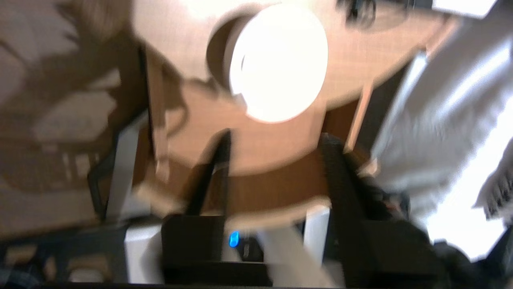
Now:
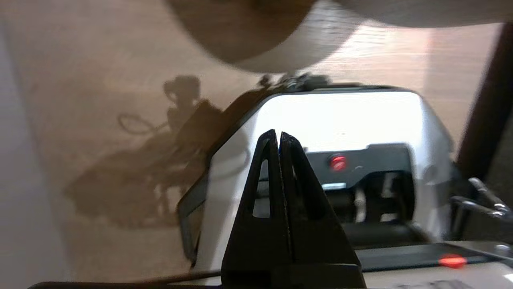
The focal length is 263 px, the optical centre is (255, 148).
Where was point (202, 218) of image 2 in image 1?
[110, 183]
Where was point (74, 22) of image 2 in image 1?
out of view
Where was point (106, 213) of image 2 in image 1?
[7, 179]
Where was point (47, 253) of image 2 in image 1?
out of view
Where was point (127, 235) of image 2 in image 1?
[32, 198]
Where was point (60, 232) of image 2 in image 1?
out of view
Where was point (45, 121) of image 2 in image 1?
out of view
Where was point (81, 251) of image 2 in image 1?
out of view
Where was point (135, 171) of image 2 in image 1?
[40, 140]
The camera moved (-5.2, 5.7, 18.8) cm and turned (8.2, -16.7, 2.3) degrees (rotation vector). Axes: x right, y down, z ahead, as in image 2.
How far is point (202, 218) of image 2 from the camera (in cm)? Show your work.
Same point in image 1: (110, 183)
Lens distortion: small
Corrected for the turn = (110, 183) rotated by (-8.2, 16.7, -2.3) degrees = (198, 221)
Parallax in x = 198 - 202 = -4 px, too small to triangulate
Estimated depth ~ 52.9 cm
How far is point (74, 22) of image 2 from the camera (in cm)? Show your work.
Same point in image 1: out of view, so can't triangulate
Estimated depth ~ 63.2 cm
